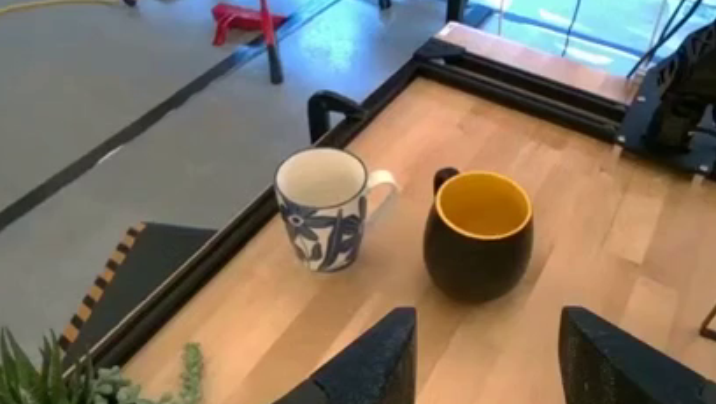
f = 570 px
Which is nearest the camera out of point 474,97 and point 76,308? point 474,97
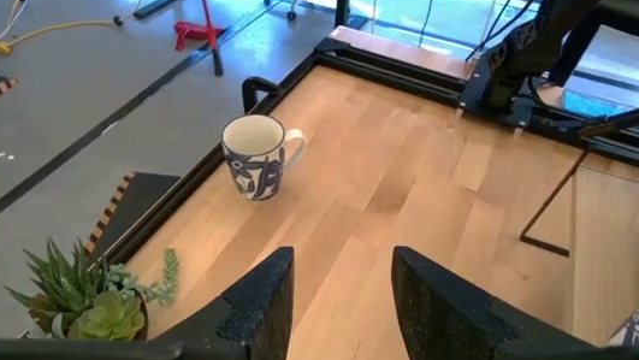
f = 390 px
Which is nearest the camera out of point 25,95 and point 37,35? point 25,95
